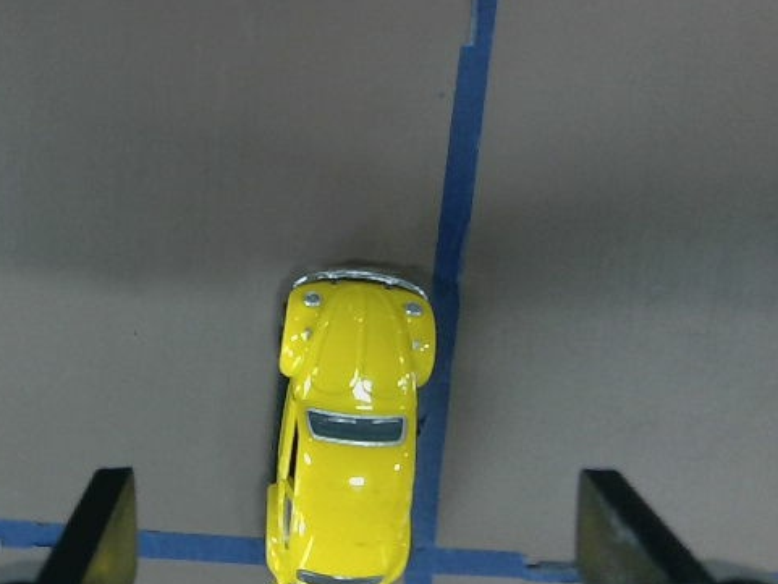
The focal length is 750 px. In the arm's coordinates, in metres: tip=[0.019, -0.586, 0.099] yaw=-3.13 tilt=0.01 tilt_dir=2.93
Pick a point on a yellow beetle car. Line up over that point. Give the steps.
Yellow beetle car: pixel (359, 330)
Where the gripper would land: (335, 393)
Gap right in the image ≈ 0.007 m
Gap up in the image ≈ 0.017 m
Image right, in the arm's axes = (cos(yaw), sin(yaw)) = (cos(-3.13), sin(-3.13)) = (-1.000, -0.012)
Image up, in the arm's axes = (-sin(yaw), cos(yaw)) = (0.012, -1.000)
Move = gap right · image right + gap up · image up = 0.007 · (-1.000, -0.012) + 0.017 · (0.012, -1.000) = (-0.007, -0.017) m
Goal = tip + move = (0.019, -0.586) + (-0.007, -0.017) = (0.012, -0.603) m
Distance to move = √((-0.007)² + (-0.017)²) = 0.018 m
Lined up before the move (within 0.02 m)? 0.018 < 0.02, so yes
